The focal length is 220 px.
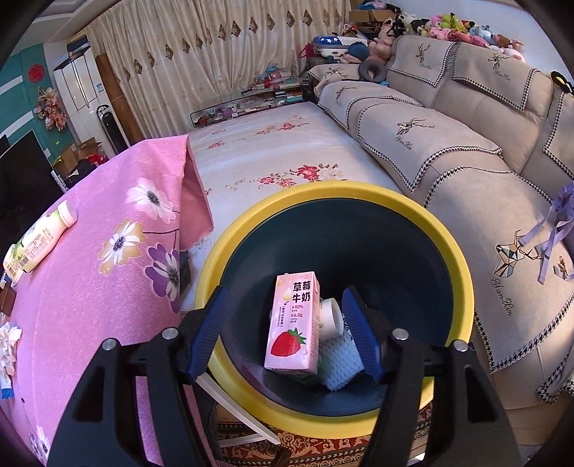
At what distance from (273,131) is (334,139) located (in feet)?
1.609

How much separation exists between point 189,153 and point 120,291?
0.914 feet

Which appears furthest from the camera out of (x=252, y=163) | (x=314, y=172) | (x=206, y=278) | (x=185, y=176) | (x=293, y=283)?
(x=252, y=163)

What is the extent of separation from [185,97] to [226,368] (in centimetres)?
280.7

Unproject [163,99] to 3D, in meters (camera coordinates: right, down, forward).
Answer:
(-1.440, -1.614, 1.948)

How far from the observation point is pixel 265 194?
1.005 meters

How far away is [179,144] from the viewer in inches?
11.95

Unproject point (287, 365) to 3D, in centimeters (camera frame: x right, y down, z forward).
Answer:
(0.2, 12.7, 19.0)

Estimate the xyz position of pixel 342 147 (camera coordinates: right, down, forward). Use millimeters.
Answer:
(337, -516, 1195)

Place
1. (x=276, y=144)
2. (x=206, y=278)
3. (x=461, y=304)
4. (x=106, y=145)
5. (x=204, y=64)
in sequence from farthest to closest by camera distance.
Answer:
1. (x=204, y=64)
2. (x=106, y=145)
3. (x=276, y=144)
4. (x=206, y=278)
5. (x=461, y=304)

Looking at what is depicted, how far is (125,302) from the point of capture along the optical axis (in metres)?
0.124

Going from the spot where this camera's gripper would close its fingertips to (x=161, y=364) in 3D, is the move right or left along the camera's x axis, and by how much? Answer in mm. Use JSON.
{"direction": "left", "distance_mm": 42}

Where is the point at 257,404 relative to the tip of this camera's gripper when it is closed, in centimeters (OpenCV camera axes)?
(-1.8, 6.8, -2.2)

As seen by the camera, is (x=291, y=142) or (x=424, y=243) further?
(x=291, y=142)

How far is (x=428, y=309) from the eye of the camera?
17.0 centimetres

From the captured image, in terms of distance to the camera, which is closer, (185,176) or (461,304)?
(461,304)

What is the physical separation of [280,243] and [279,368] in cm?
13.5

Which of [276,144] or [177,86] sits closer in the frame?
[276,144]

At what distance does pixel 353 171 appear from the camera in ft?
3.346

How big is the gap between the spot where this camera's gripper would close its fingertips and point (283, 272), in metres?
0.147

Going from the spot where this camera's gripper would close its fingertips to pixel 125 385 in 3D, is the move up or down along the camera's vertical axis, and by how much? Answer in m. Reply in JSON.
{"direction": "down", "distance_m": 0.018}

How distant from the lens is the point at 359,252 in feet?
0.850

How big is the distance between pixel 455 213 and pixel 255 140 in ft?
4.380

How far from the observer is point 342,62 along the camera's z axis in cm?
141.9

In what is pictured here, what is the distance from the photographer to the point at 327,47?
1388 millimetres

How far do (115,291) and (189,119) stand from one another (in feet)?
9.028

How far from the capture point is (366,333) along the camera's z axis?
0.079m
